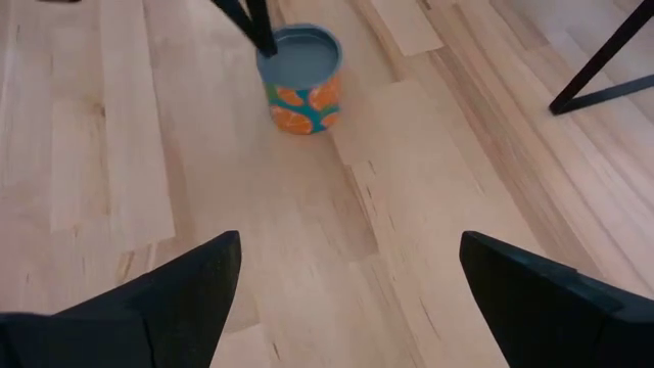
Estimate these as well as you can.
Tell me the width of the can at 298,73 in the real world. Close to 5.4 centimetres.
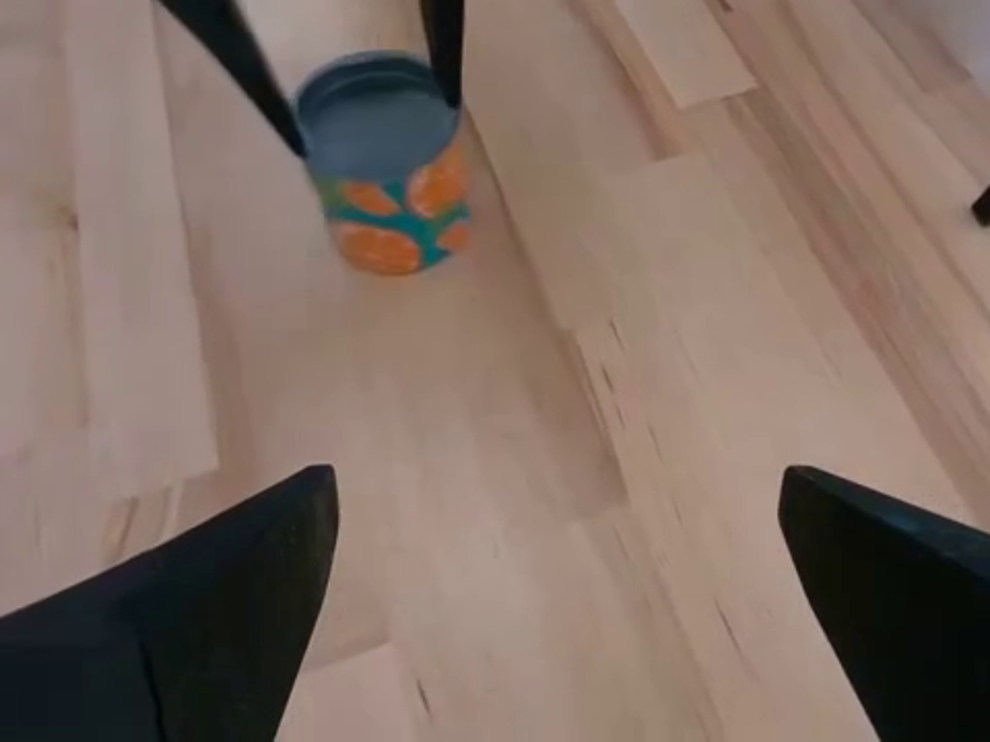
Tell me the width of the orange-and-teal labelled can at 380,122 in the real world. Close to 5.5 centimetres.
